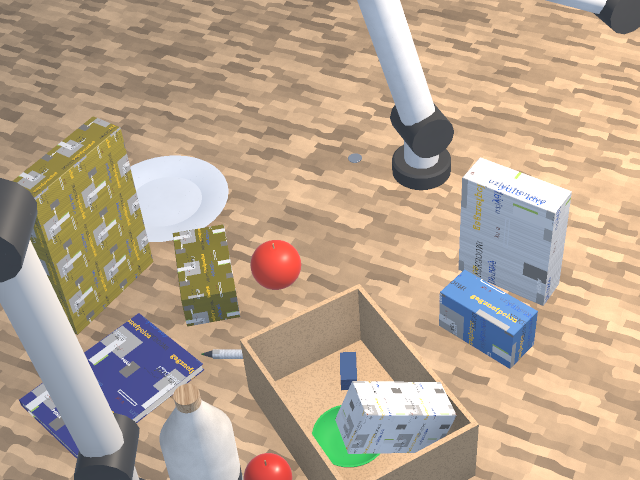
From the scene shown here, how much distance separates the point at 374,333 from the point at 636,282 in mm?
450

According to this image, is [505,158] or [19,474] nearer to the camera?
[19,474]

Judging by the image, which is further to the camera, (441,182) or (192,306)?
(441,182)

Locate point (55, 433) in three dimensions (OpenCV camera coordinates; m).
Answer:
(-0.385, 0.282, 1.555)

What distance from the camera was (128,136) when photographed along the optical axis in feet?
6.778

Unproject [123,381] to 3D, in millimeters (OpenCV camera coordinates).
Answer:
(-298, 214, 1616)

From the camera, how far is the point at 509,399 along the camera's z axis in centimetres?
156.6

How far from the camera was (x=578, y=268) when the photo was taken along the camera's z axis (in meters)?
1.744

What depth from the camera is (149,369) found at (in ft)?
5.346

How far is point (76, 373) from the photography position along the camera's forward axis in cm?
121.2

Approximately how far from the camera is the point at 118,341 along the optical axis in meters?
1.674

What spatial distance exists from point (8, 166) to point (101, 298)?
446mm

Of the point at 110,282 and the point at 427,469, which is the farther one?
the point at 110,282

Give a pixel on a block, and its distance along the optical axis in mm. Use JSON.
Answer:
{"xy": [347, 369], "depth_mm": 1589}

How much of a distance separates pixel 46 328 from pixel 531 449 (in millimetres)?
718

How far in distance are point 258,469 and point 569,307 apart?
0.575m

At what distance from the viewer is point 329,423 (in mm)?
1538

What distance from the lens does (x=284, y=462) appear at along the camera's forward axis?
1.452 m
